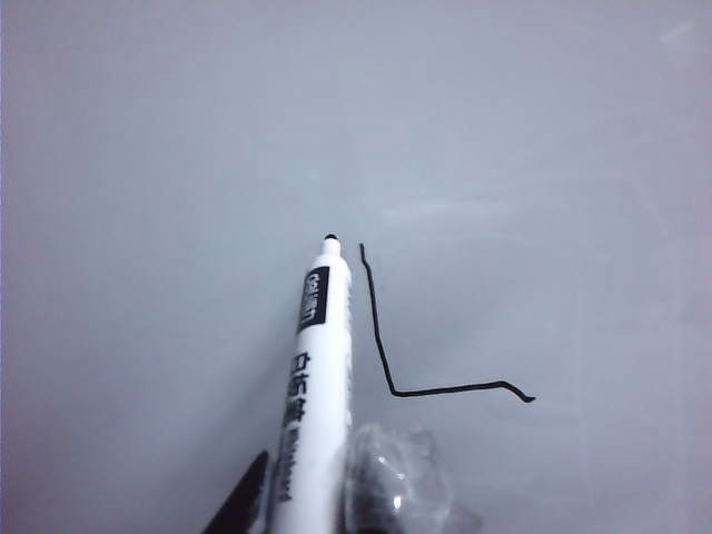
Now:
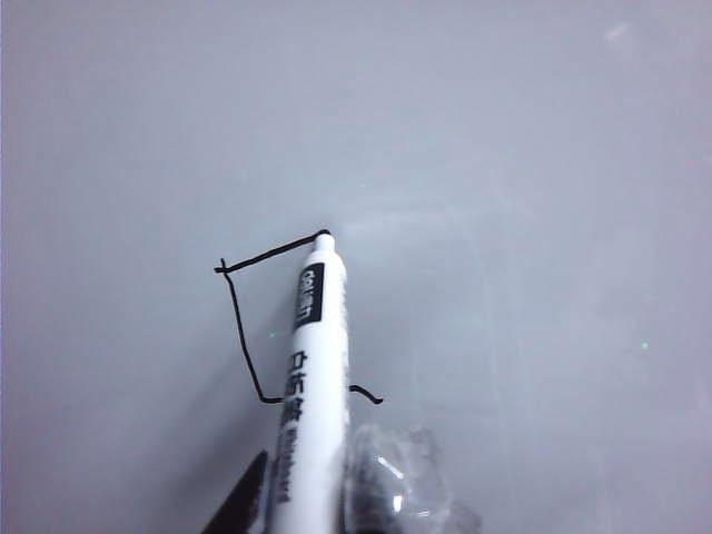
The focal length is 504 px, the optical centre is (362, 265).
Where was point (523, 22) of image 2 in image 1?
out of view
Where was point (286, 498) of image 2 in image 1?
on the gripper
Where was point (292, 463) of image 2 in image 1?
on the gripper
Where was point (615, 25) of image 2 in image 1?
out of view
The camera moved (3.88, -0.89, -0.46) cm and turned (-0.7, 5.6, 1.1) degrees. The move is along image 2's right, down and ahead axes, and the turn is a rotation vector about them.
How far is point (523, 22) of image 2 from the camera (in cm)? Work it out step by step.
Match in image 1: out of view, so can't triangulate
Depth by eye ≈ 15.6 cm
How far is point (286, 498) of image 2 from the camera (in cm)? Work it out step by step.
Match in image 1: it moves with the camera, so can't triangulate
Depth by eye ≈ 8.5 cm
